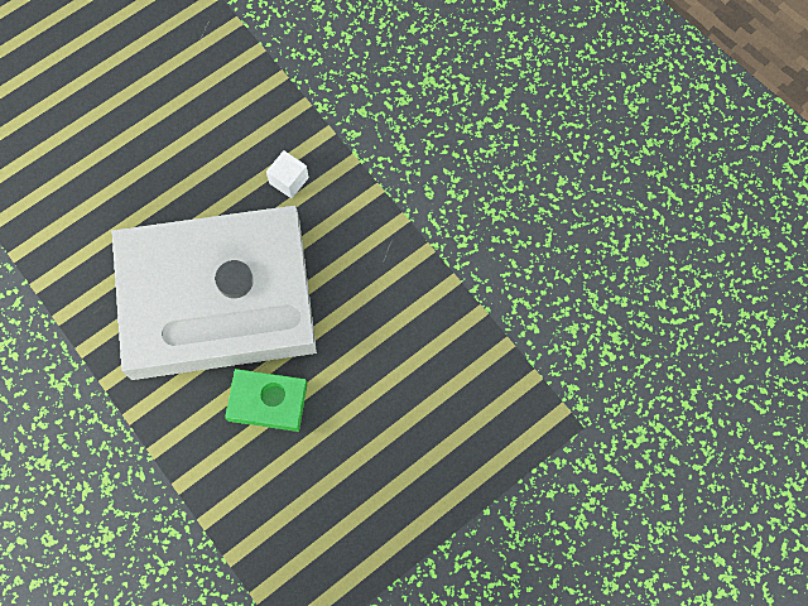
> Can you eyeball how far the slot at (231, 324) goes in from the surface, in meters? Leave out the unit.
0.004
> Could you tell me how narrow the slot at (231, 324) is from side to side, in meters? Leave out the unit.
0.022
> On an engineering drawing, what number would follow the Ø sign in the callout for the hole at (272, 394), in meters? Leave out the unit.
0.021
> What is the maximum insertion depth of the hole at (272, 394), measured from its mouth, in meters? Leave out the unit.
0.013
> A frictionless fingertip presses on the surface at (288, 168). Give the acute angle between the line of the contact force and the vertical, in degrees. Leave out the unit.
0
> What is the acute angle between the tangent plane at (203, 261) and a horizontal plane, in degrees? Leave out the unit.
0
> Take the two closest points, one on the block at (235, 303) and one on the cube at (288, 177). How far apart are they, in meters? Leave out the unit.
0.022
